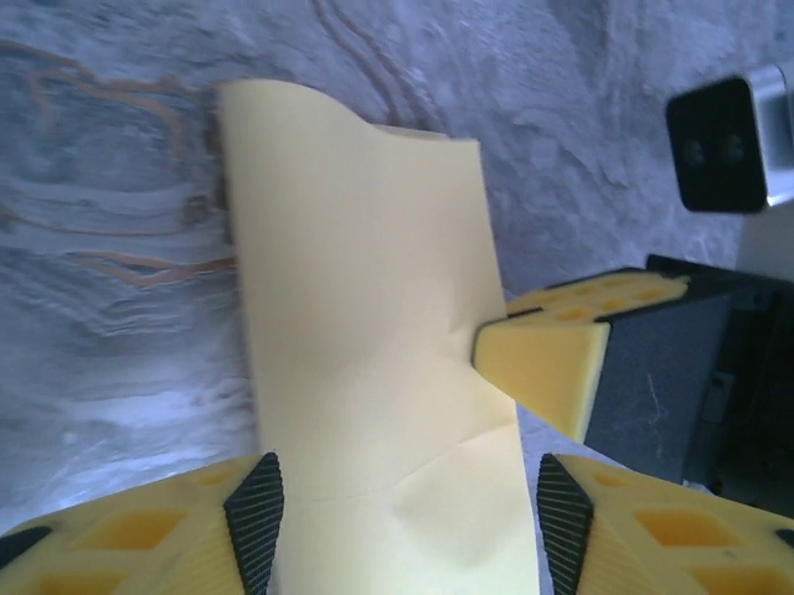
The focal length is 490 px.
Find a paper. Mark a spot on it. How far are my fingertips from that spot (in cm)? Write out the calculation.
Where the fingertips would meet: pixel (409, 481), depth ≈ 9.3 cm
Paper: pixel (370, 273), depth ≈ 13.7 cm
Ahead = object depth - fingertip depth = 13.7 - 9.3 = 4.4 cm
Right of the fingertips ≈ -1.0 cm
Down from the fingertips ≈ -4.2 cm
Straight-line distance = sqrt(ahead^2 + right^2 + down^2) = sqrt(4.4^2 + (-1.0)^2 + (-4.2)^2) = 6.2 cm
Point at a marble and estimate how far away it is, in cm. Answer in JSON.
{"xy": [125, 391], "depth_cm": 11.1}
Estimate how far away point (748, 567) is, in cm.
5.6
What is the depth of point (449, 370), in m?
0.153
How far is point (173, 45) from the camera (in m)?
0.111
